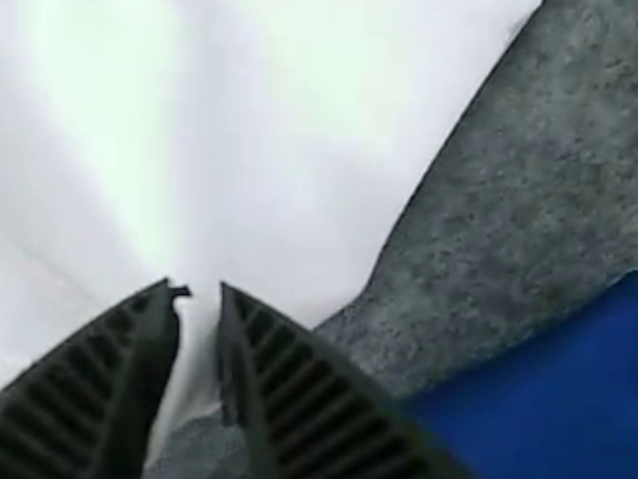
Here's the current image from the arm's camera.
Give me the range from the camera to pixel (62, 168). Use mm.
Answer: About 162 mm.
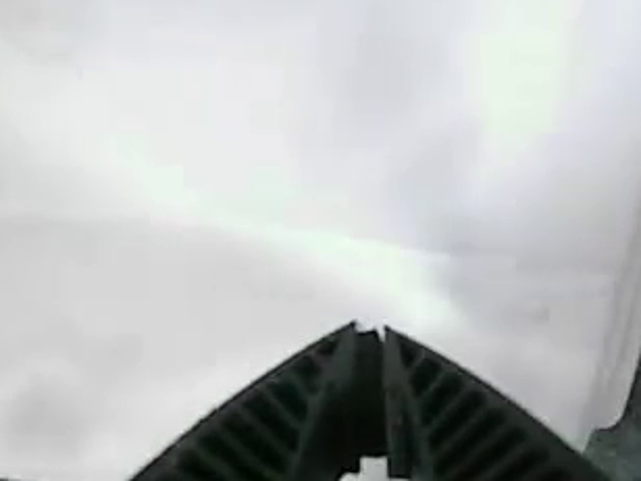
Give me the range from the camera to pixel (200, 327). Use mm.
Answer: About 177 mm.
